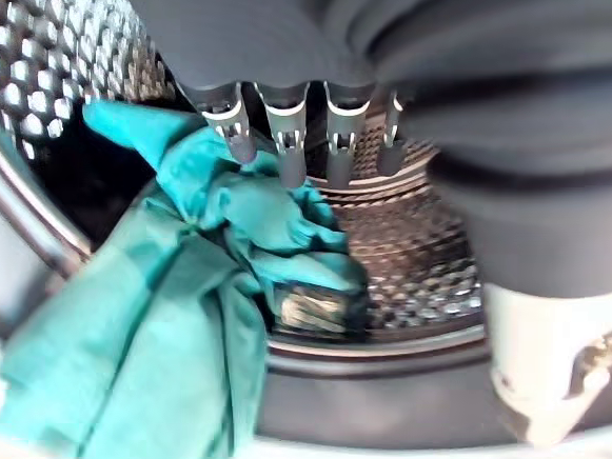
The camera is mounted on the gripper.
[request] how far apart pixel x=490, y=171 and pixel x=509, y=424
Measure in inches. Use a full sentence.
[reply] Pixel x=490, y=171 and pixel x=509, y=424 sit about 3.5 inches from each other.
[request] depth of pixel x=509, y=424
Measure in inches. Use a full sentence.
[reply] The camera is separated from pixel x=509, y=424 by 3.8 inches.
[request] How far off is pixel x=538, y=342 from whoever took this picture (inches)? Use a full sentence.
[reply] Relative to the camera, pixel x=538, y=342 sits at a depth of 2.8 inches.
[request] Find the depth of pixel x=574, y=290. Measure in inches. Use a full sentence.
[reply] The distance between the lens and pixel x=574, y=290 is 2.4 inches.
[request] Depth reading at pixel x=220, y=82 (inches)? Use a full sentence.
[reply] The distance from the camera to pixel x=220, y=82 is 3.2 inches.
